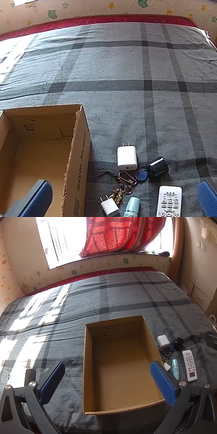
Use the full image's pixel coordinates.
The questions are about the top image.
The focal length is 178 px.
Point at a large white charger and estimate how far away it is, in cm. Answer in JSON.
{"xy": [127, 158], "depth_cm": 38.4}
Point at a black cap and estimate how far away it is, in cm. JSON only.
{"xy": [158, 166], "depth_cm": 36.0}
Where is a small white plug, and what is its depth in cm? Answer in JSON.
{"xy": [110, 208], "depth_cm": 31.8}
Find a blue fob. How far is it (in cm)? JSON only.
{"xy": [140, 176], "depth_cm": 37.6}
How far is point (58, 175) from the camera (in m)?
0.38
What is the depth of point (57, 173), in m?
0.38
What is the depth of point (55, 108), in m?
0.36
